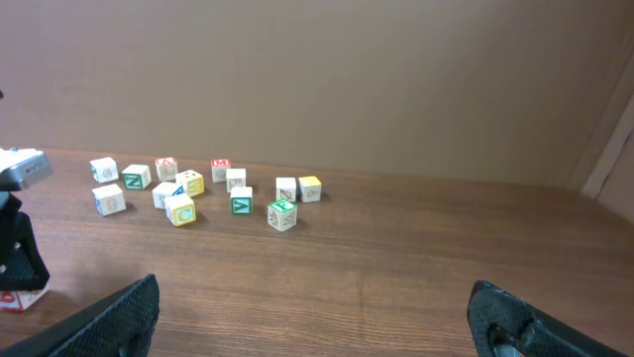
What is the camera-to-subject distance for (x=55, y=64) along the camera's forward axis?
567mm

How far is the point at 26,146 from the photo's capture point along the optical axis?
0.634 meters

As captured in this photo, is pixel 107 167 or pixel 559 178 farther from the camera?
pixel 559 178

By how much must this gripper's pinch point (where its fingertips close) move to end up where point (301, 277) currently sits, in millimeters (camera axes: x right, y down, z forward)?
(-13, 77, 268)

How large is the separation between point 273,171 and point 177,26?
0.971 feet

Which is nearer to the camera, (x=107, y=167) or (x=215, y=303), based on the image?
(x=215, y=303)

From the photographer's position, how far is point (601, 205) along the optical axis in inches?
23.12

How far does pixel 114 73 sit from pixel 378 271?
561mm

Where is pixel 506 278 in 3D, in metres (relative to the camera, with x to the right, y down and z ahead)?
(0.235, 0.122, 0.388)

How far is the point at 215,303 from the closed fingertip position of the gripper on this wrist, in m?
0.262

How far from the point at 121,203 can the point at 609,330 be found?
599 mm

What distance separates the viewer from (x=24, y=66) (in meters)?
0.570

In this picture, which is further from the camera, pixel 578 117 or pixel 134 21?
pixel 578 117

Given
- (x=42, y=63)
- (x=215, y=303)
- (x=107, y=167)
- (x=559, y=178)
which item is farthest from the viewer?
(x=559, y=178)

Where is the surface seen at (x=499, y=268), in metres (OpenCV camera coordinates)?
(0.235, 0.114, 0.403)

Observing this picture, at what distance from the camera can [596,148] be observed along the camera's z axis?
613 millimetres

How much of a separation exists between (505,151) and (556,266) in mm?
271

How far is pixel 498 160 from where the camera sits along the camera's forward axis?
0.630 m

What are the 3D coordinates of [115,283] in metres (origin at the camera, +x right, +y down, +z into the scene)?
(-0.207, 0.110, 0.333)

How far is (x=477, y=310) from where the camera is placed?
89 mm

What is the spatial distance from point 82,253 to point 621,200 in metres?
0.850

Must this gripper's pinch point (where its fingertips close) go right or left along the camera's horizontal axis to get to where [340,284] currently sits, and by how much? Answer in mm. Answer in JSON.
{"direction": "right", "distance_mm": 30}

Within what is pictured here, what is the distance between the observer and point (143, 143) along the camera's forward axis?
2.059ft

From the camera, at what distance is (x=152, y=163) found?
1.975 ft

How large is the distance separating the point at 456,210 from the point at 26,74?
794 millimetres

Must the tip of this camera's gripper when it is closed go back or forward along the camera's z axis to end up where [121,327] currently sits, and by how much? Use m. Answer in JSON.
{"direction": "back", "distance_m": 0.018}

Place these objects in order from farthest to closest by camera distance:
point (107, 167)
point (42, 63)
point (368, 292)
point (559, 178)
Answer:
point (559, 178) → point (42, 63) → point (107, 167) → point (368, 292)
